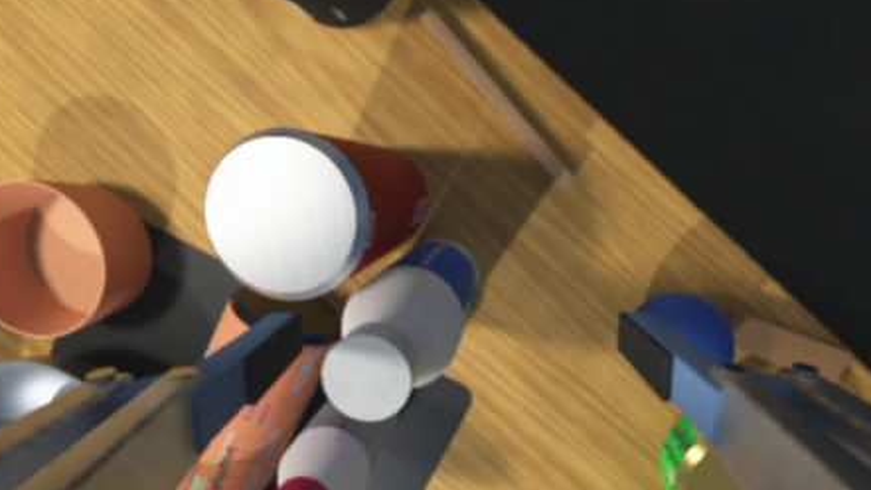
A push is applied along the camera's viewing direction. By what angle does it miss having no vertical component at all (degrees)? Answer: roughly 76 deg
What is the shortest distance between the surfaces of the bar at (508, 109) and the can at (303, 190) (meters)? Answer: roughly 0.059 m
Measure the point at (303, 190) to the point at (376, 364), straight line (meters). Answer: roughly 0.069 m
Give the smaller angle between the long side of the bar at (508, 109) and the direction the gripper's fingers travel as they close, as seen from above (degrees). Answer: roughly 49 deg
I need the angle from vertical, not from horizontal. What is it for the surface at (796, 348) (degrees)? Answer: roughly 90 deg
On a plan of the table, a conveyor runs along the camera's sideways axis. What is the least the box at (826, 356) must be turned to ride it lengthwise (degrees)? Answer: roughly 18 deg
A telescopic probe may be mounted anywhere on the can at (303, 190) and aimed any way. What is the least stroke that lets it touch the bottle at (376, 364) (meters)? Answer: roughly 0.005 m
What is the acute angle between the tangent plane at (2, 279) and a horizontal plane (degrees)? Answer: roughly 85 deg
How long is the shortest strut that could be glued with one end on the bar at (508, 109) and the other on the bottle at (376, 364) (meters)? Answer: roughly 0.070 m
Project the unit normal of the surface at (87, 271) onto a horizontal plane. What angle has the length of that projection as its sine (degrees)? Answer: roughly 0 deg
